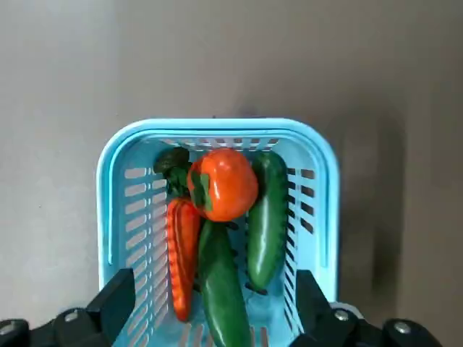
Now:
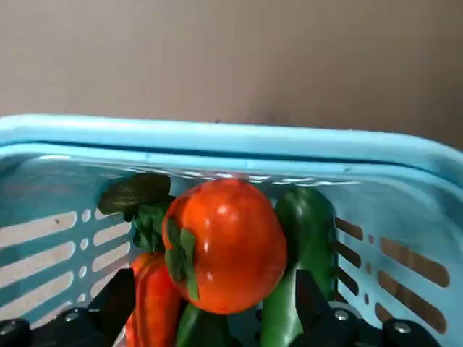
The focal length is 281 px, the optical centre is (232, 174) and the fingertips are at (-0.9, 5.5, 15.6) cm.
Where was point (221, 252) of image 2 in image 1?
[222, 185]
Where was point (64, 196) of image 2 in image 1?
[143, 157]
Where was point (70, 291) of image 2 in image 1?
[145, 210]
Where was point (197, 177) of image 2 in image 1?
[206, 147]
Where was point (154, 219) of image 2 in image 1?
[180, 177]
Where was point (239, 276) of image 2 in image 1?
[232, 196]
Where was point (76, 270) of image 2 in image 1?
[146, 199]
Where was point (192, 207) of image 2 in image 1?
[205, 163]
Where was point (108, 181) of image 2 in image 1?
[160, 151]
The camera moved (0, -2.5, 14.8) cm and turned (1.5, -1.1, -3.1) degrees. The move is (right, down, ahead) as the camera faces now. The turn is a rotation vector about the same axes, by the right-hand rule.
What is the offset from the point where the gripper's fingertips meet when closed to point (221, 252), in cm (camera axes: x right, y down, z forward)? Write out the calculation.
In image 1: (222, 185)
Lens distortion: small
With the camera's turn undone = (222, 185) rotated by (-1.5, 1.1, 3.1) degrees = (227, 192)
Shift in y = 192 - 252 = -60 px
Pixels from centre = 192 - 174 = 18 px
Depth = (focal length × move down - pixels from centre × move ahead) / shift = (281 × (-2.5) - 18 × 14.8) / (-60) = (-702.5 - 266.4) / (-60) = -968.9 / (-60) = 16.1 cm
Right of the camera = (x - centre x) × depth / focal length = (221 - 232) × 16.1 / 281 = -0.6 cm
Down from the camera = (y - centre y) × depth / focal length = (252 - 174) × 16.1 / 281 = 4.5 cm
Offset = (right, down, depth) - fingertips = (-0.6, 4.5, 16.1) - (-0.9, 5.5, 15.6) = (0.3, -1.0, 0.5) cm
Between the fingers? maybe
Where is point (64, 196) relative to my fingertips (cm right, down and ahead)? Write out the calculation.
In image 1: (143, 157)
Lens distortion: small
With the camera's turn undone = (143, 157) rotated by (-1.5, 1.1, 3.1) degrees = (150, 160)
Shift in x = 150 - 64 = 86 px
Pixels from centre = 150 - 232 = -82 px
Depth = (focal length × move right - pixels from centre × move ahead) / shift = (281 × 0 - (-82) × 14.8) / 86 = (0 - (-1213.6)) / 86 = 1213.6 / 86 = 14.1 cm
Right of the camera = (x - centre x) × depth / focal length = (64 - 232) × 14.1 / 281 = -8.4 cm
Down from the camera = (y - centre y) × depth / focal length = (196 - 174) × 14.1 / 281 = 1.1 cm
Offset = (right, down, depth) - fingertips = (-8.4, 1.1, 14.1) - (-0.9, 5.5, 15.6) = (-7.5, -4.4, -1.5) cm
Between the fingers? no
